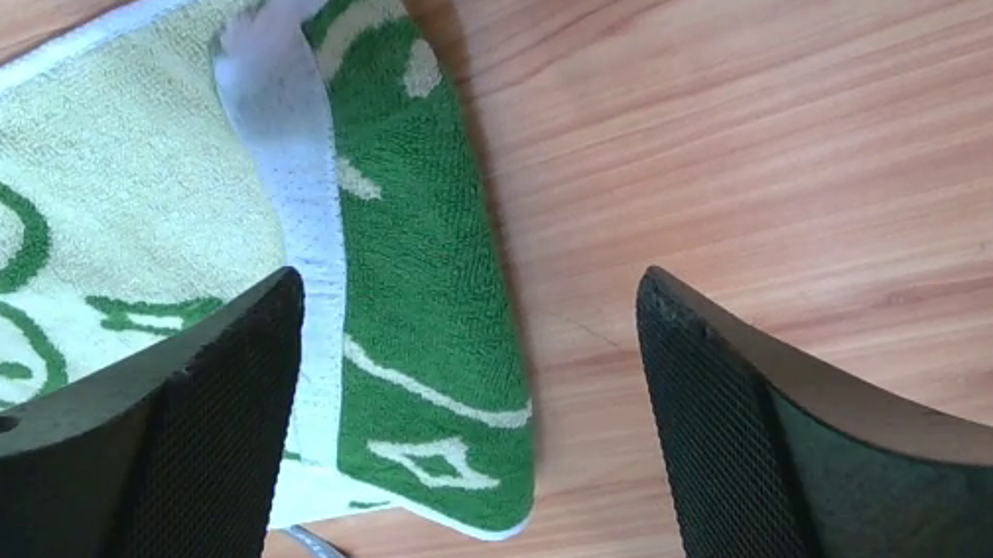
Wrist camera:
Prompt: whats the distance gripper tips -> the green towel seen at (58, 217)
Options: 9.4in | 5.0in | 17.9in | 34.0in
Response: 5.0in

